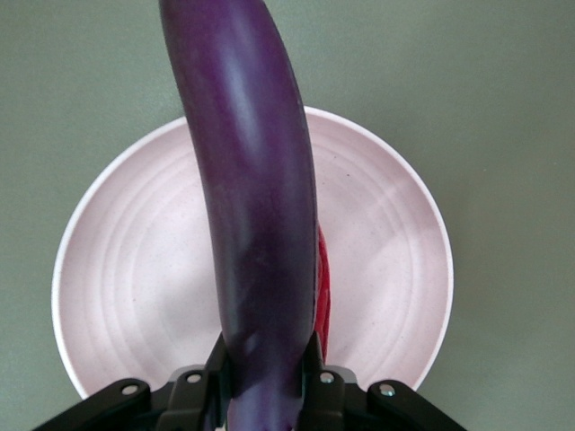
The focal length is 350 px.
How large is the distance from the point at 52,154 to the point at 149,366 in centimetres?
12.1

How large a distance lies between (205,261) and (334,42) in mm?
133

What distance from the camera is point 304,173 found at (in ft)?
0.356

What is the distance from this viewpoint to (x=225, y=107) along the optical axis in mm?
95

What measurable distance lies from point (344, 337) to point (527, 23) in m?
0.204

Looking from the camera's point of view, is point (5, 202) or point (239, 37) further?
point (5, 202)

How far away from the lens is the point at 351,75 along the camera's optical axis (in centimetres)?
18.3

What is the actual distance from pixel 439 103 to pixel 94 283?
0.673ft

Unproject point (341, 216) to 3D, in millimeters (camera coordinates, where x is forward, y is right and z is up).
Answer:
(190, 28, 1)

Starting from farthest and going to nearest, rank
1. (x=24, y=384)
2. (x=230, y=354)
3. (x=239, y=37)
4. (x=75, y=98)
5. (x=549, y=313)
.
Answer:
(x=549, y=313) > (x=24, y=384) > (x=75, y=98) > (x=230, y=354) > (x=239, y=37)

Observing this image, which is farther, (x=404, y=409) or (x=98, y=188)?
(x=98, y=188)

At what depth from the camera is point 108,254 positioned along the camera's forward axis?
0.567 feet

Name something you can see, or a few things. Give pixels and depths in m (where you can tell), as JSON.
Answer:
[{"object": "purple eggplant", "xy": [256, 180], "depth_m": 0.102}, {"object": "red chili pepper", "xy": [322, 287]}, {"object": "pink plate", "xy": [135, 269], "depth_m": 0.180}]

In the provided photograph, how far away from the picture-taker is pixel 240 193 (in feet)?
0.339

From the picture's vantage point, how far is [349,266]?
0.646ft

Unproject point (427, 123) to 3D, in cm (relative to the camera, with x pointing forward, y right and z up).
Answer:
(19.3, 7.6, 5.4)

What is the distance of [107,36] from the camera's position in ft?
0.538

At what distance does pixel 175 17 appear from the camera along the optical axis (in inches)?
3.65
